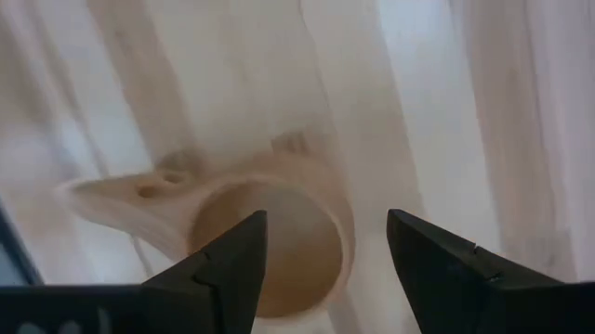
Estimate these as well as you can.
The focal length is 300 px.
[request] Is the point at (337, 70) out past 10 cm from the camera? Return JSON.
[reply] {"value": true}
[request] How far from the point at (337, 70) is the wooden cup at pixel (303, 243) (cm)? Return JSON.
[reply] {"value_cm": 11.7}
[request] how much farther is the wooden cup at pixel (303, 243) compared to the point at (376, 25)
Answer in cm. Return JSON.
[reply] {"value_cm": 3.0}
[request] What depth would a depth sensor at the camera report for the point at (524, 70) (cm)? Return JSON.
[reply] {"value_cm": 17.7}
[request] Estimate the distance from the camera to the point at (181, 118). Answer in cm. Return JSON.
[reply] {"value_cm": 20.7}
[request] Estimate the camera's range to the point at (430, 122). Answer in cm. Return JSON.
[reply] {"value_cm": 19.0}
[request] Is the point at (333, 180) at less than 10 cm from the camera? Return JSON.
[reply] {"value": false}
